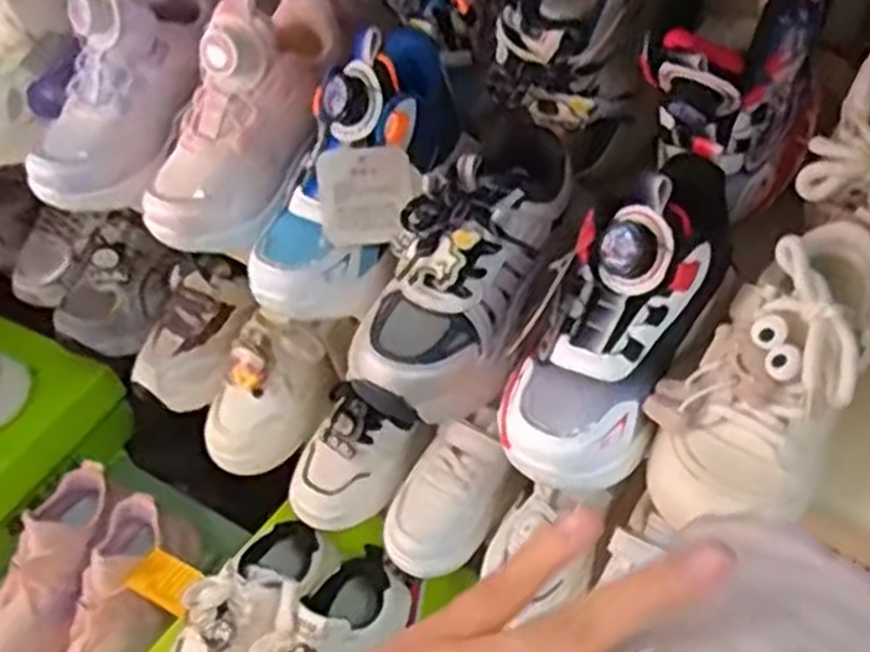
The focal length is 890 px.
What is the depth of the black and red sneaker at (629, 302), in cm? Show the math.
Edge pixels: (701, 157), (538, 484)
Physical span across the line of sight ~ 18.6 cm
Span in pixels = sqrt((701 - 538)**2 + (484 - 157)**2) = 365 px
Distance = focal length * physical span / span in pixels = 890 * 18.6 / 365 = 45.4 cm
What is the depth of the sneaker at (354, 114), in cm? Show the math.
Edge pixels: (426, 34), (283, 318)
Physical span across the line of sight ~ 18.7 cm
Span in pixels = sqrt((426 - 283)**2 + (318 - 34)**2) = 318 px
Distance = focal length * physical span / span in pixels = 890 * 18.7 / 318 = 52.3 cm
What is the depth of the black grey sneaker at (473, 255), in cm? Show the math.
Edge pixels: (532, 124), (417, 416)
Physical span across the line of sight ~ 16.7 cm
Span in pixels = sqrt((532 - 417)**2 + (416 - 124)**2) = 314 px
Distance = focal length * physical span / span in pixels = 890 * 16.7 / 314 = 47.3 cm
